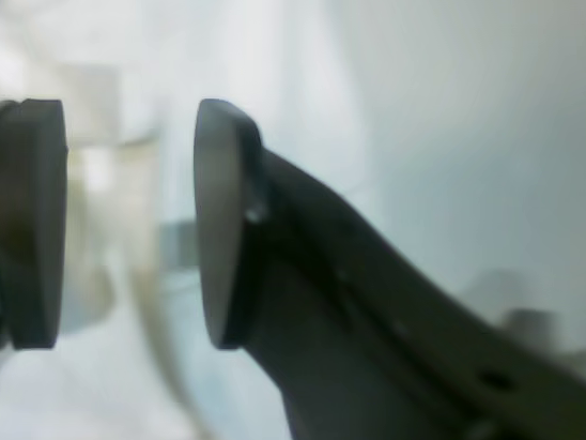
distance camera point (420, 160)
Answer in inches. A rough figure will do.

about 9 in

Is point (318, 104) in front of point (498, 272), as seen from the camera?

yep

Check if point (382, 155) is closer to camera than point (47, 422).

nope

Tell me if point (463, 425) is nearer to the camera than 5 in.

yep

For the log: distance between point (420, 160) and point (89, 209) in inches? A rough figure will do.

about 5 in

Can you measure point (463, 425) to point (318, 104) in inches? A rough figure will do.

about 6 in

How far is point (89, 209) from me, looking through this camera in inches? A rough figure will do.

about 7 in

